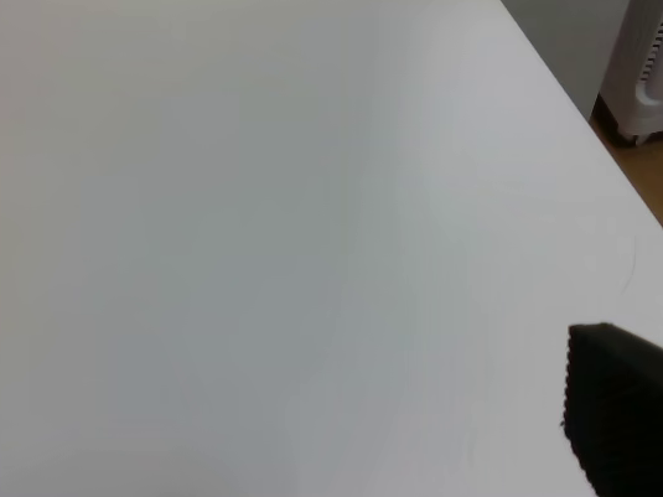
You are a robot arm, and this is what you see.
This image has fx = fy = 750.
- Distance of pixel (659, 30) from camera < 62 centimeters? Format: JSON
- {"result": false}
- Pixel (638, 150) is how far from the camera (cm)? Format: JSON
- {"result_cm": 153.2}
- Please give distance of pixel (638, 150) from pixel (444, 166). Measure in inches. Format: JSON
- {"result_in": 45.9}
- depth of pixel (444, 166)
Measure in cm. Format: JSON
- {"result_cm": 50.7}
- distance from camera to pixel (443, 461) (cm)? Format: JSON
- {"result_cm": 37.8}
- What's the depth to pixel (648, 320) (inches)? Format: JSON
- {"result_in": 16.9}
